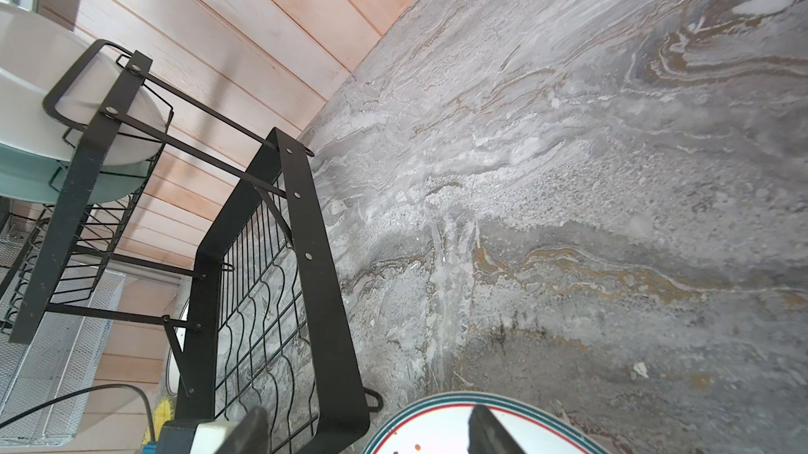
Q: In end-effector terms, how much left/right and up/down until the tool tip points at the white plate at (0, 53)?
A: left: 27.7 centimeters, then up: 9.5 centimeters
Q: how far sideways is the dish rack at (268, 354) from the tool tip
A: left: 11.8 centimeters
Q: Approach-axis distance from fingertips to the white plate at (0, 53), please.
A: 22.3 centimeters
Q: Along the approach direction, how far is the dish rack at (268, 354) past the fingertips?
A: 24.0 centimeters
